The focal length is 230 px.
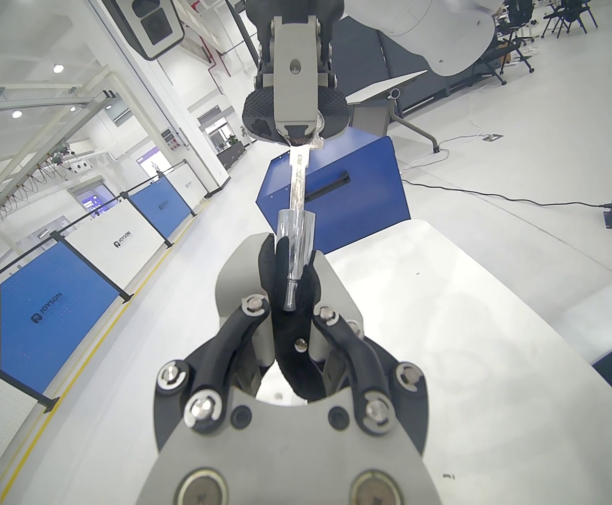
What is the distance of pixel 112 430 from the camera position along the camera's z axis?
4.436 feet

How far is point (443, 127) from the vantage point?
8.428 feet

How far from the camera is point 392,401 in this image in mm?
65

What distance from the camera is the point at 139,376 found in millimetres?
1666

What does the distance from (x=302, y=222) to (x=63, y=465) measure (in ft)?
7.810

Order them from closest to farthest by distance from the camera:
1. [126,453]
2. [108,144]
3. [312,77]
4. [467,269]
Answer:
[312,77]
[467,269]
[126,453]
[108,144]

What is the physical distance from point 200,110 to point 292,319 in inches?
298.17

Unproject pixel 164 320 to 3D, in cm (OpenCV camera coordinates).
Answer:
(-123.4, 61.0, 217.2)

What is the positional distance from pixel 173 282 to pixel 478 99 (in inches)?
177.91

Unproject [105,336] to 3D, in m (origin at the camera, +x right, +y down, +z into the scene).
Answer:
(-2.163, 0.926, 2.540)

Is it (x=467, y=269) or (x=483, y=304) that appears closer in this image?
(x=483, y=304)

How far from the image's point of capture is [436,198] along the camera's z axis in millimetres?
1673

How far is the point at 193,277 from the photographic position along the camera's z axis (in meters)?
2.623

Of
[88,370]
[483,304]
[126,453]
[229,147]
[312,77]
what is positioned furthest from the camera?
[229,147]

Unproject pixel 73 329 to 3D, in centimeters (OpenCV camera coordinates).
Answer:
(-245.5, 81.5, 240.8)

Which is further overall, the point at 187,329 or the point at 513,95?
the point at 513,95

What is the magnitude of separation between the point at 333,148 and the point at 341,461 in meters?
0.849

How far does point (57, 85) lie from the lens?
397.1cm

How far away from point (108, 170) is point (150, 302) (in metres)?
4.351

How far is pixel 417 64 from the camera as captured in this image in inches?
122.91

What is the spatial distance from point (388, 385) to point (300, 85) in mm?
131

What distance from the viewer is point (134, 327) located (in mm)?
2366

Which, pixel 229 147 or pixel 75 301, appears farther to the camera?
pixel 229 147
